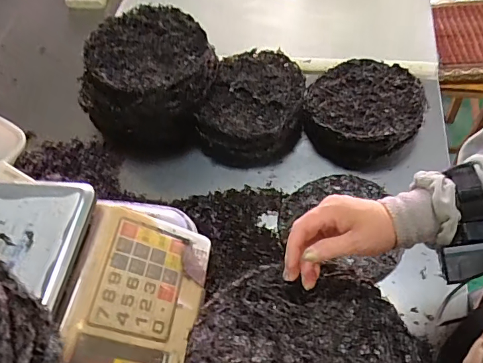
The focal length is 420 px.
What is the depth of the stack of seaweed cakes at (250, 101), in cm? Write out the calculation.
Endpoints: (252, 49), (252, 167)
Actual span ≈ 21.6 cm
Apparent span = 167 - 49 = 118 px
Depth = focal length · actual span / apparent span = 420 · 21.6 / 118 = 76.9 cm
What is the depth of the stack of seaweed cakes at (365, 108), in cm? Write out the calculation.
Endpoints: (303, 112), (425, 112)
Actual span ≈ 22.0 cm
Apparent span = 425 - 303 = 122 px
Depth = focal length · actual span / apparent span = 420 · 22.0 / 122 = 75.7 cm
